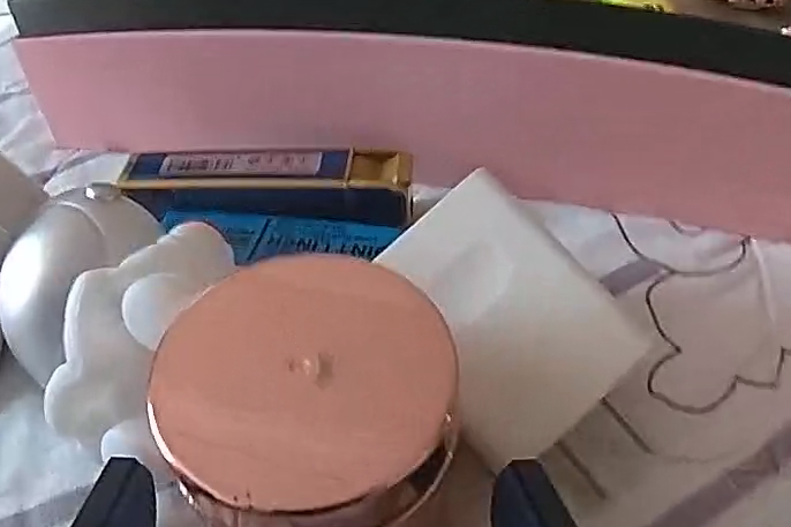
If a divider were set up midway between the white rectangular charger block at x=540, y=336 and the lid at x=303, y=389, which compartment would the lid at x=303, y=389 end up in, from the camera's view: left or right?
left
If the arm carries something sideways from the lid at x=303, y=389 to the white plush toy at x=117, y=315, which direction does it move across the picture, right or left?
left
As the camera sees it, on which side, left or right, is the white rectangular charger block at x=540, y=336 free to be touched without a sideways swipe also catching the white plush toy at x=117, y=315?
right
